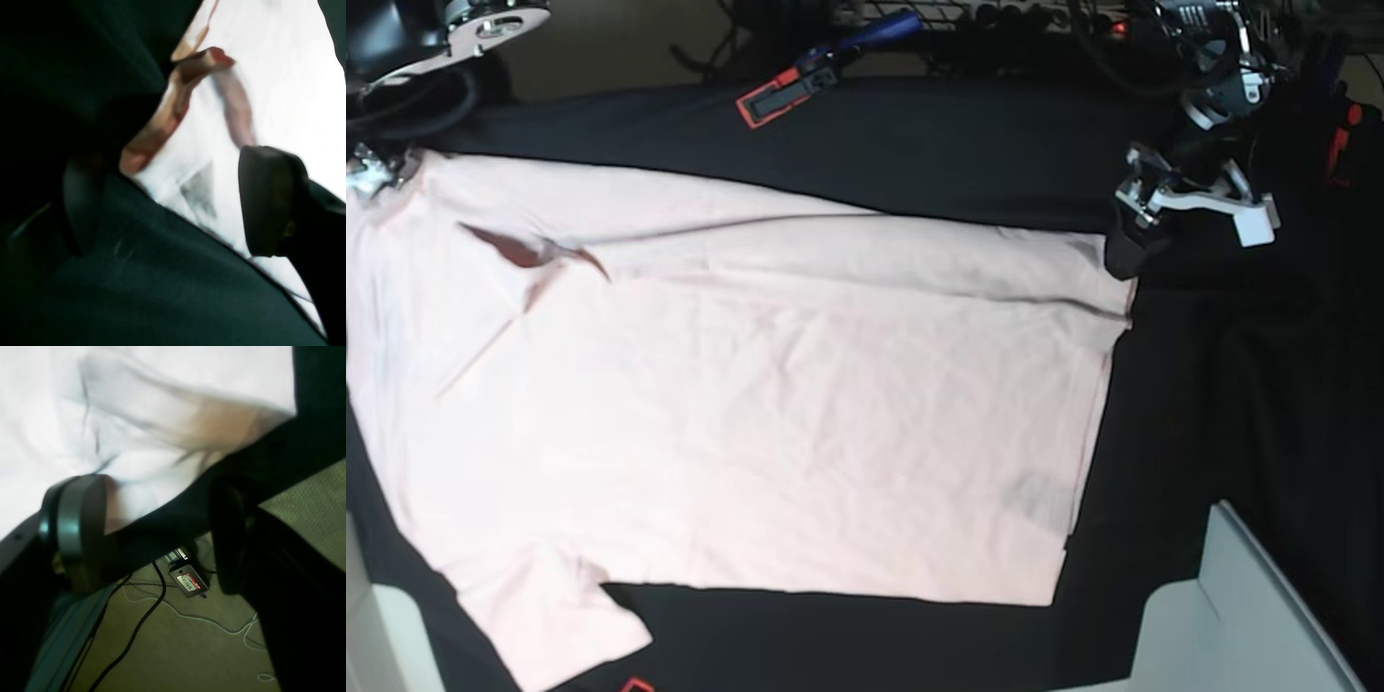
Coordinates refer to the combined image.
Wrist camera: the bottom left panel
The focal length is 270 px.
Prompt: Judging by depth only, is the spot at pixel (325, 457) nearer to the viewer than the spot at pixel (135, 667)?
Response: Yes

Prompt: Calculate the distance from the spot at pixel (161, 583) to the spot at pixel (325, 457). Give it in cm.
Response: Approx. 101.5 centimeters

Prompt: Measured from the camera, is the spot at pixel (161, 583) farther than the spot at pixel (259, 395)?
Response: Yes

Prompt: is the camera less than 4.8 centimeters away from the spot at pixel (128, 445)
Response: No

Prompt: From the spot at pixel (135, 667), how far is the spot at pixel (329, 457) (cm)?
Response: Approx. 145.1 centimeters

